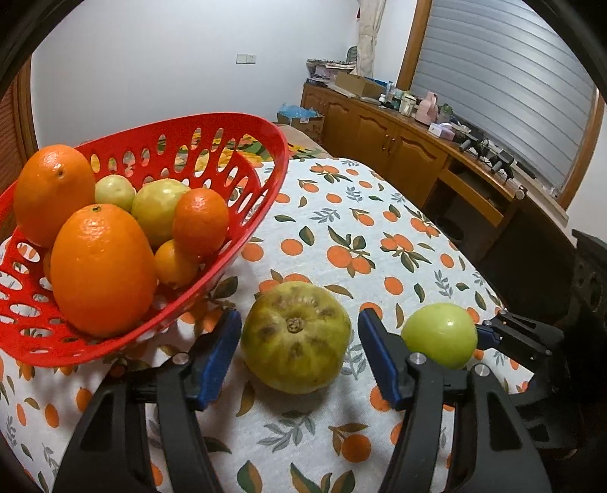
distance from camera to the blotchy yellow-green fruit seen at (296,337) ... 9.5 cm
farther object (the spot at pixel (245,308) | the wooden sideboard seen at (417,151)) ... The wooden sideboard seen at (417,151)
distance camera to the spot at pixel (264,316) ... 10.2 cm
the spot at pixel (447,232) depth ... 129.7 cm
